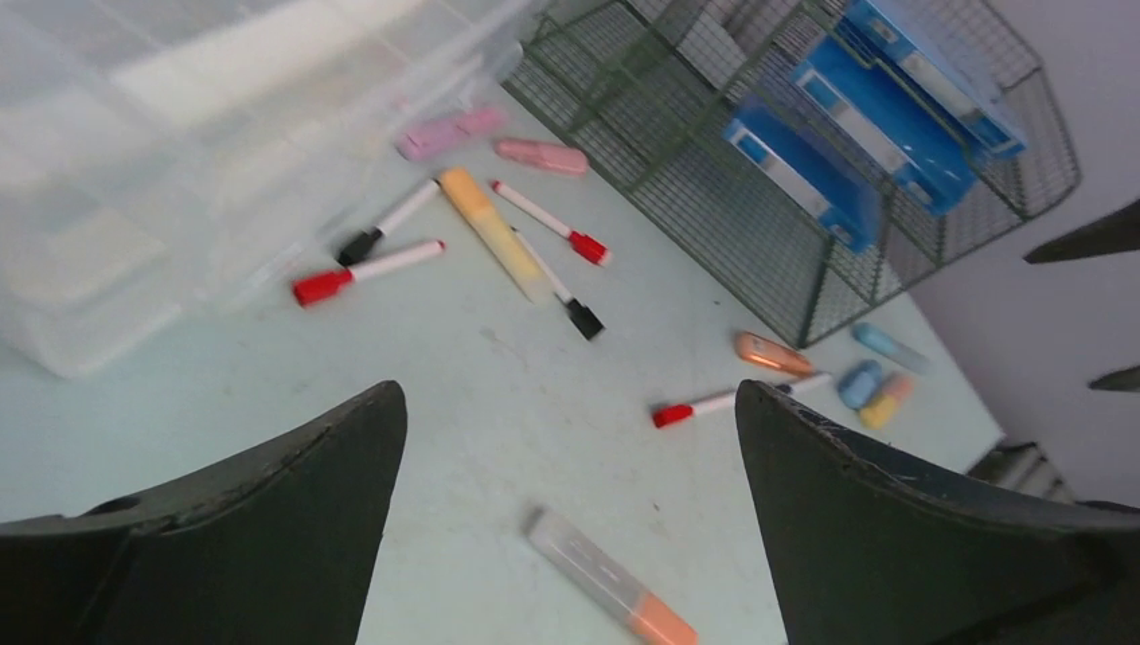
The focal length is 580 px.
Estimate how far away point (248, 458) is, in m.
0.09
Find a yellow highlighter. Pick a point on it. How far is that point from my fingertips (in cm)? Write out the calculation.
Where the fingertips would meet: at (566, 393), depth ≈ 14.9 cm
Yellow highlighter: at (464, 194), depth ≈ 42.0 cm
Ahead = object depth − fingertip depth = 42.0 − 14.9 = 27.1 cm
Right of the fingertips ≈ -7.7 cm
Down from the fingertips ≈ -11.3 cm
Distance = √(ahead² + right² + down²) = √(27.1² + (-7.7)² + (-11.3)²) = 30.4 cm
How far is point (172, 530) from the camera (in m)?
0.06
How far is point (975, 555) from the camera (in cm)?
6.0
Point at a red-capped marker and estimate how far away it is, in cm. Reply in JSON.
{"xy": [321, 285], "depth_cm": 33.7}
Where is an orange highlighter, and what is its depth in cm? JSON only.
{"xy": [606, 583], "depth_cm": 33.0}
